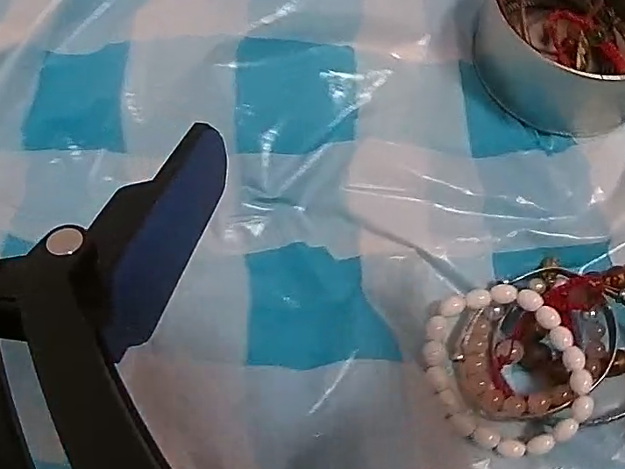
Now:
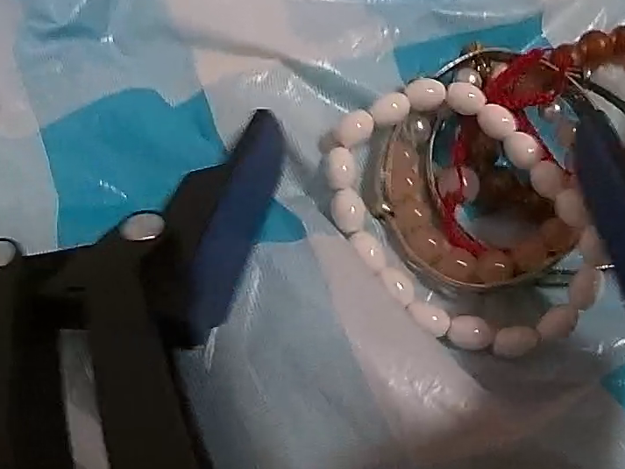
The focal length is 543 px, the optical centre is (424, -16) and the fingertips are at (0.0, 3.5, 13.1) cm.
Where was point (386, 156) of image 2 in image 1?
[469, 325]
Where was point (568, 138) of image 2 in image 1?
[594, 335]
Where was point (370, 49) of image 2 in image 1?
[478, 251]
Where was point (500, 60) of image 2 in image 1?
[565, 274]
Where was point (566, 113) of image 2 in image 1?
[598, 318]
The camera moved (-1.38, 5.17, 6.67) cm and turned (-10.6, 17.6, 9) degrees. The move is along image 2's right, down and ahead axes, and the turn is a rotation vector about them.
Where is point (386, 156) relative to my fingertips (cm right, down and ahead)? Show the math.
Same point in image 1: (469, 325)
Lens distortion: too large to triangulate
Depth ≈ 12.5 cm
Right of the camera = (x − centre x) × depth ÷ focal length = (386 − 424) × 12.5 ÷ 543 = -0.9 cm
Down from the camera = (y − centre y) × depth ÷ focal length = (156 − (-16)) × 12.5 ÷ 543 = 4.0 cm
Offset = (right, down, depth) − fingertips = (-0.9, 4.0, 12.5) − (0.0, 3.5, 13.1) = (-0.9, 0.5, -0.6) cm
If I closed now, would that point be between the fingertips? yes
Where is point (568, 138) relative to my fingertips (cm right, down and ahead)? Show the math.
Same point in image 1: (594, 335)
Lens distortion: too large to triangulate
Depth ≈ 13.8 cm
Right of the camera ≈ 3.9 cm
Down from the camera ≈ 4.2 cm
Offset = (right, down, depth) − fingertips = (3.9, 4.2, 13.8) − (0.0, 3.5, 13.1) = (3.9, 0.7, 0.7) cm
If I closed now, would that point be between the fingertips? maybe
